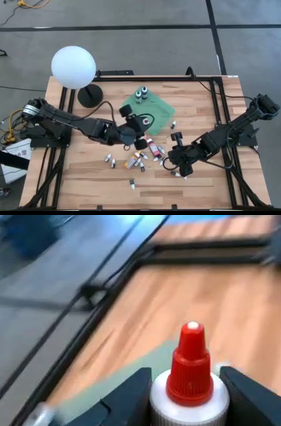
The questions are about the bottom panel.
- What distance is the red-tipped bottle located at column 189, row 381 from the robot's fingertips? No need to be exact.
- 3cm
